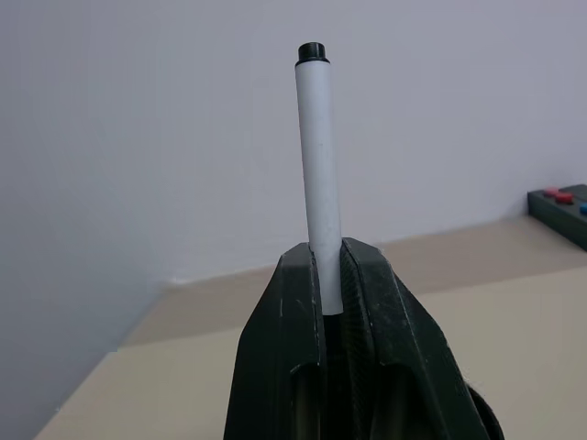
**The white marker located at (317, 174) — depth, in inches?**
3.6 inches

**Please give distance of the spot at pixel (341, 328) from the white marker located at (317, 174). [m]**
0.038 metres

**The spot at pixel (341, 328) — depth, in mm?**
85 millimetres

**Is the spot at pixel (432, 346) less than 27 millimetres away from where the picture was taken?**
no

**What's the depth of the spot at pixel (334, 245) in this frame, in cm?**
9.3 centimetres

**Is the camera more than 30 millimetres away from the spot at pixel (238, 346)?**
yes

